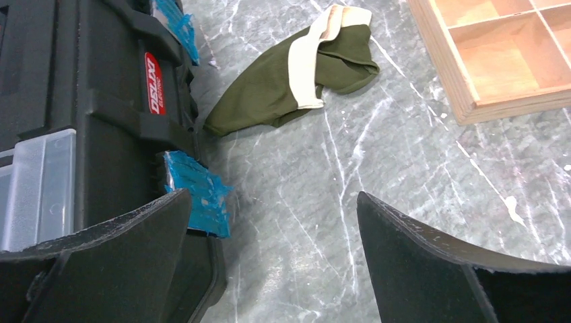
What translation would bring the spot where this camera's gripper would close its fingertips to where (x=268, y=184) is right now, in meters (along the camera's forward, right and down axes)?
(0.221, -0.015, 0.010)

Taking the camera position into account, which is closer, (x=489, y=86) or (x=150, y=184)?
(x=150, y=184)

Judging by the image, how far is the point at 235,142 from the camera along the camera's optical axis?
1.307 feet

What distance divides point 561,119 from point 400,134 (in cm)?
19.1

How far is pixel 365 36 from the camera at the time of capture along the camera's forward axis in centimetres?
41.8

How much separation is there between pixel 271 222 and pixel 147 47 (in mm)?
230

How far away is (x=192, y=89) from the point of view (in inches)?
17.36

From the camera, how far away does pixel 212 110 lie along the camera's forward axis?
0.398 meters

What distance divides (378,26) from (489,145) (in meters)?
0.232

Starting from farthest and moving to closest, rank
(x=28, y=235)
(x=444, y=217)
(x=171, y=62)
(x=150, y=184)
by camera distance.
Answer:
1. (x=444, y=217)
2. (x=171, y=62)
3. (x=150, y=184)
4. (x=28, y=235)

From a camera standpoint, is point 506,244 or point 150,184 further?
point 506,244

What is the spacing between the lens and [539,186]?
1.072 ft

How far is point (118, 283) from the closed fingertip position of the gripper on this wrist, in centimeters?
7.9

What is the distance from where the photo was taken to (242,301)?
325 mm

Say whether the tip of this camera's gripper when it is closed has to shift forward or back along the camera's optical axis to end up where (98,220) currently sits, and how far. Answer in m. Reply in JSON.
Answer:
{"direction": "forward", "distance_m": 0.023}

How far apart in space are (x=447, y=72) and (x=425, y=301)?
1.228ft

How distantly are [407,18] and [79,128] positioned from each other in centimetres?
45.1

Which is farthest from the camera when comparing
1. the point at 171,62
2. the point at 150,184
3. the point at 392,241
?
the point at 171,62

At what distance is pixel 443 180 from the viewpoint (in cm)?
34.3

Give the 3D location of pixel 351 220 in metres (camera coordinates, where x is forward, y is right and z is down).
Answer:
(0.341, 0.079, 0.067)

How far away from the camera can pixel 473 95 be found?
32.5 centimetres

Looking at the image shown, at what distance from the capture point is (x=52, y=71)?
0.202 metres

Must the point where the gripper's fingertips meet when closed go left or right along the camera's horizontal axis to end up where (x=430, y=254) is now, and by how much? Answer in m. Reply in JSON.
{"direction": "right", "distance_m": 0.044}

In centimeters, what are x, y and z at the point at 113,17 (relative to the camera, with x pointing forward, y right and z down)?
(24.5, -14.6, -12.5)

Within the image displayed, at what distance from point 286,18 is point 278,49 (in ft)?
0.305

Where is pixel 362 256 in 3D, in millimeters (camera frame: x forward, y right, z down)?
(326, 87, 105)

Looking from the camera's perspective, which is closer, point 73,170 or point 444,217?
point 73,170
